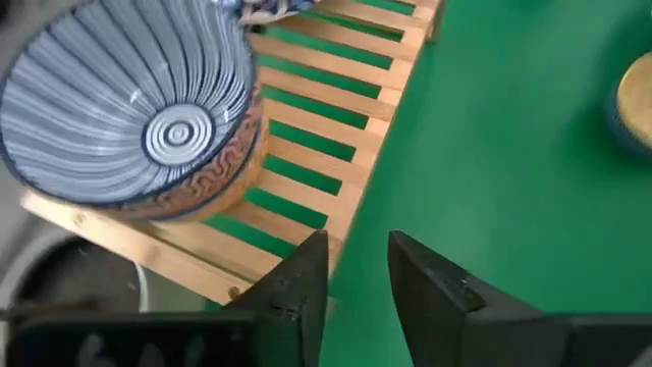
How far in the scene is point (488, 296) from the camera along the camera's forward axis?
6.4cm

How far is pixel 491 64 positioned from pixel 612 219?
0.764 feet

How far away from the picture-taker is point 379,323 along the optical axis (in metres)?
0.365

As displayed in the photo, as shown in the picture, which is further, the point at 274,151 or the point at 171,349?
the point at 274,151

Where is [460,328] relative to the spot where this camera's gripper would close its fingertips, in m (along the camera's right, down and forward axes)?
(0.014, 0.007, -0.050)

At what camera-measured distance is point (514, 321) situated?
46 millimetres

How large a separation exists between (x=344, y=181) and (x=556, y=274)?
0.931 ft

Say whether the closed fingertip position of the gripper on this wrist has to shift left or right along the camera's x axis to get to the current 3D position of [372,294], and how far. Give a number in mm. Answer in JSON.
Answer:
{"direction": "right", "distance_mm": 39}

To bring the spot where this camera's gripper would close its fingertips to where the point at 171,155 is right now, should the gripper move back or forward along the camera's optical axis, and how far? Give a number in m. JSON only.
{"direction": "forward", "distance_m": 0.084}

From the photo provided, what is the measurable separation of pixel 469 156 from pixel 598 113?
6.56 inches

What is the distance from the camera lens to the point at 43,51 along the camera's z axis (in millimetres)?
162

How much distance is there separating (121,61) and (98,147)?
0.170 feet

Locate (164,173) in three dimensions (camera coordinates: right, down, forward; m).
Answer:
(-0.093, -0.007, 0.187)

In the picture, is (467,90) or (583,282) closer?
(583,282)

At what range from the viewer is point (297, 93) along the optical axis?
0.261 meters

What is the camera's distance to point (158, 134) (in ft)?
0.652

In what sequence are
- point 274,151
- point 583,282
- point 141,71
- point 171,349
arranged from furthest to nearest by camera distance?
point 583,282, point 274,151, point 141,71, point 171,349

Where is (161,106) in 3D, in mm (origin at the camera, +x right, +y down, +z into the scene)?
(-103, -50, 203)

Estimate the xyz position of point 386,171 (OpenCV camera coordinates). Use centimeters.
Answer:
(7.2, -1.8, 40.9)

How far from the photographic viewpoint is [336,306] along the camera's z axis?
37.3 cm

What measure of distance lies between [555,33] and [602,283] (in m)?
0.320

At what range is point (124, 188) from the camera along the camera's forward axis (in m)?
0.174

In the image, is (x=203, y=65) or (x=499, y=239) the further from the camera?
(x=499, y=239)

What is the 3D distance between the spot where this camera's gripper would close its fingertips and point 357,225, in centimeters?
28.9

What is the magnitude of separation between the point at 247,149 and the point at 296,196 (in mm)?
64

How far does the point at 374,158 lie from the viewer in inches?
9.46

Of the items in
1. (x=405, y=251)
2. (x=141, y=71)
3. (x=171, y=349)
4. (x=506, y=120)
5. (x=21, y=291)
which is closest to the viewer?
(x=171, y=349)
